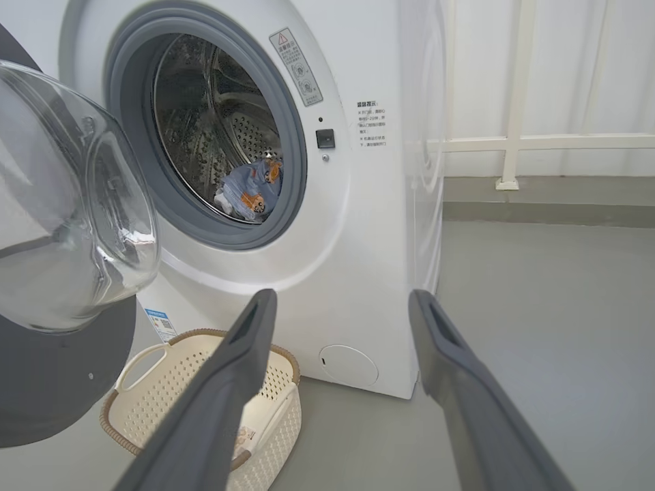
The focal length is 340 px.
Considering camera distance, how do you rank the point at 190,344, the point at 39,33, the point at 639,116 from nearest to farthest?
the point at 39,33 < the point at 190,344 < the point at 639,116

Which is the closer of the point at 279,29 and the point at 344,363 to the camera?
the point at 279,29

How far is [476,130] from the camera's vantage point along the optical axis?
982 mm

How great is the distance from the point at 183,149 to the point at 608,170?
113.3 cm

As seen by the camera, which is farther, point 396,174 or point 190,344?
point 190,344

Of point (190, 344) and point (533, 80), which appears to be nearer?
point (190, 344)

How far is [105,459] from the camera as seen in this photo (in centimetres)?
54.9

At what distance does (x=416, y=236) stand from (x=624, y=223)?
0.82m

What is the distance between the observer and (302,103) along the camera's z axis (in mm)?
361

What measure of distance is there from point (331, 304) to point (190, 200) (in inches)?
11.82

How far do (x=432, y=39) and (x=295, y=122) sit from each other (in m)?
0.20

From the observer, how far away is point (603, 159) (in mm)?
938

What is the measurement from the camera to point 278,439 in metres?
0.44

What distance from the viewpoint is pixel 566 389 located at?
1.690ft

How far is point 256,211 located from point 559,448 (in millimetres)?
558

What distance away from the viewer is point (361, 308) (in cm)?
46.1

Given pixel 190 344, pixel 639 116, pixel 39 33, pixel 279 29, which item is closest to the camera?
pixel 279 29

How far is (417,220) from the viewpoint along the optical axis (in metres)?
0.42

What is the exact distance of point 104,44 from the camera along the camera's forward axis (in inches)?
16.29

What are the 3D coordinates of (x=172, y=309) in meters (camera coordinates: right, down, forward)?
(-0.307, 0.127, 0.658)

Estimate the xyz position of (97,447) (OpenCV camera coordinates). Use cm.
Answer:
(-40.3, 35.3, 57.1)

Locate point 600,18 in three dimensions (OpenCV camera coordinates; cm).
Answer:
(66.2, -55.0, 76.4)

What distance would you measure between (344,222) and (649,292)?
70.6 centimetres
